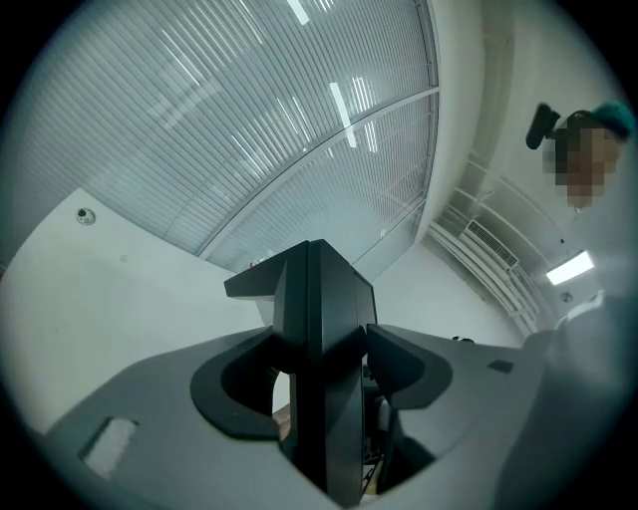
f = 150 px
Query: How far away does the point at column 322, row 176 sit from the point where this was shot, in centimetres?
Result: About 67.5 cm.
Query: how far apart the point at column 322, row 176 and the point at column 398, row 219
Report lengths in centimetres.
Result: About 109.9 cm.
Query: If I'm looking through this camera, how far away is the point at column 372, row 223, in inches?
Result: About 47.5 in.
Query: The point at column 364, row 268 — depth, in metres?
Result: About 1.795 m.
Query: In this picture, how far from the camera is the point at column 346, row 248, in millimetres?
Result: About 1238 mm.
